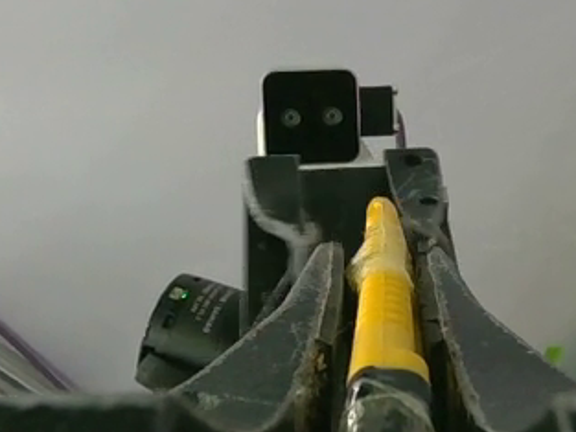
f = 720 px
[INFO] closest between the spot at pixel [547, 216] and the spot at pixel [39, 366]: The spot at pixel [547, 216].
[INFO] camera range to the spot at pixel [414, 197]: 26 centimetres.
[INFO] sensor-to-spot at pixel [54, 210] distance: 77 centimetres.
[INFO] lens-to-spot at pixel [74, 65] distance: 71 centimetres.
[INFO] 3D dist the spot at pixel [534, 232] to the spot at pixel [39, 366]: 55 centimetres.
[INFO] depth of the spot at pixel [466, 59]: 66 centimetres.
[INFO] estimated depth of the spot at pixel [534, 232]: 71 centimetres.
